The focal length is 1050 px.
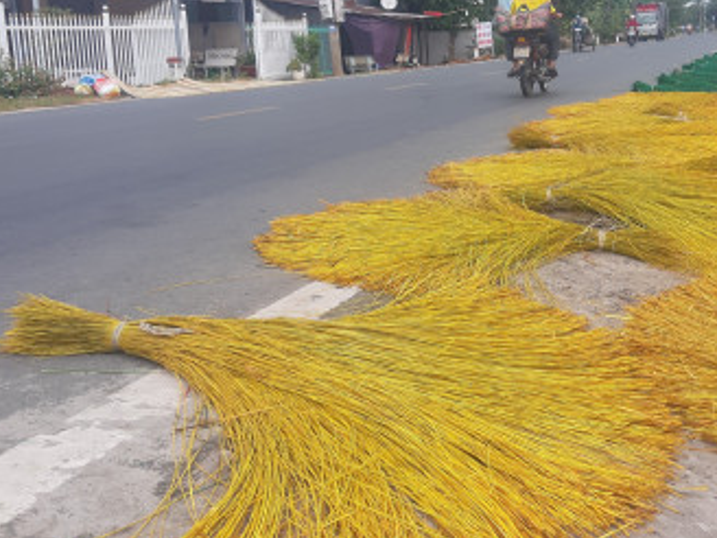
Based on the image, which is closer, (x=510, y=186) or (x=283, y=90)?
(x=510, y=186)

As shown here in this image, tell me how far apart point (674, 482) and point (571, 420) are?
311 millimetres

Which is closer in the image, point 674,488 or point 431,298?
point 674,488

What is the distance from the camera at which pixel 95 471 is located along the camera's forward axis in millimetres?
2752

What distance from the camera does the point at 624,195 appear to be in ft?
17.5

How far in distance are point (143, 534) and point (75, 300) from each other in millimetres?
2286

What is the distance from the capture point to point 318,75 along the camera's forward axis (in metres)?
29.6

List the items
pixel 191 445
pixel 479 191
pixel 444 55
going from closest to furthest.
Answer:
1. pixel 191 445
2. pixel 479 191
3. pixel 444 55

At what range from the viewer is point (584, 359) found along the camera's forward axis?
3232 millimetres

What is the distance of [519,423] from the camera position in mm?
2741

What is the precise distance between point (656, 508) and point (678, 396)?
66 cm

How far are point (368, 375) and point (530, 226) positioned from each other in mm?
2004

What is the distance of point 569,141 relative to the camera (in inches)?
314

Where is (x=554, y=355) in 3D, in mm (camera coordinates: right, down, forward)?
(615, 272, 3251)

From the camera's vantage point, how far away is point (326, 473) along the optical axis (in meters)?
2.50

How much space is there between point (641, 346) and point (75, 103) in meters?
16.7

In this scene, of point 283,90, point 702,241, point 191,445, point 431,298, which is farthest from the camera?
point 283,90

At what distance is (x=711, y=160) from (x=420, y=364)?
4.44 metres

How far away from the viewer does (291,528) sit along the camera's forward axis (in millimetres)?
2326

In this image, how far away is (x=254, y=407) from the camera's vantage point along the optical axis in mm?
2934

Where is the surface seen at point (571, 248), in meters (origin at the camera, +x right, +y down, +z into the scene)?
(1.00, -0.10, 4.85)

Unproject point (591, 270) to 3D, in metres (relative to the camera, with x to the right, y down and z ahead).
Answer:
(1.04, 0.00, 4.62)

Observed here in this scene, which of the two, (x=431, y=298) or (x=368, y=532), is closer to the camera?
(x=368, y=532)
